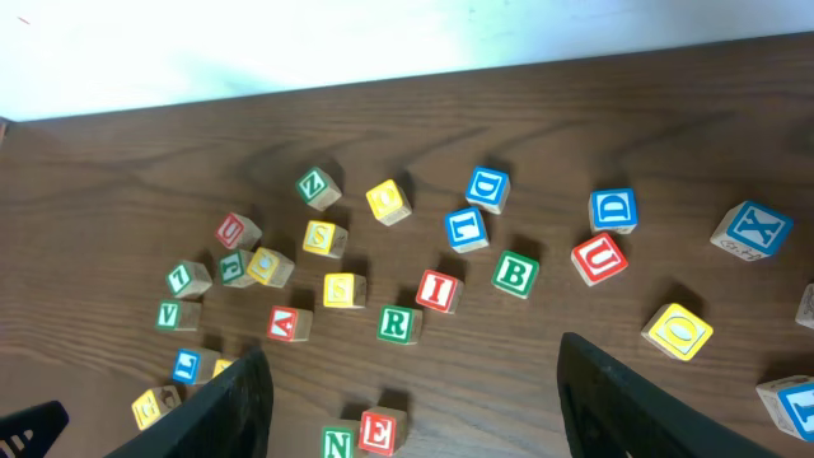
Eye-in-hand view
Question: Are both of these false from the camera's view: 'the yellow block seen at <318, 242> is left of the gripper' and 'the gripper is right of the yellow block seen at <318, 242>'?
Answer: no

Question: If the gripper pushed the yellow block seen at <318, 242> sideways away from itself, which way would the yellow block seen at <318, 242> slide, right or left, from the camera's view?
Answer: left

